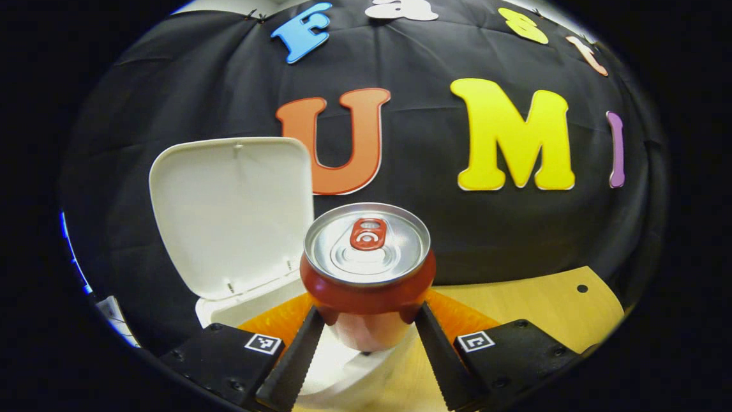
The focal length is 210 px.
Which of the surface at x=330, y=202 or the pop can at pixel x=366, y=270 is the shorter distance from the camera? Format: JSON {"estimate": "pop can at pixel x=366, y=270"}
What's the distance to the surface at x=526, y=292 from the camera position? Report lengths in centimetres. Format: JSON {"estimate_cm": 45.2}
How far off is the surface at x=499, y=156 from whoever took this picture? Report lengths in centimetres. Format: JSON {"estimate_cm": 36.4}
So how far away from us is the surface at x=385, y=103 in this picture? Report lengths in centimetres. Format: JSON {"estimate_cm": 42.0}
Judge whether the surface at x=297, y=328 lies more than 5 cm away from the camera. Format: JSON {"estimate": true}
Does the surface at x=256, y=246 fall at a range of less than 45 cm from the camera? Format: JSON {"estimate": true}
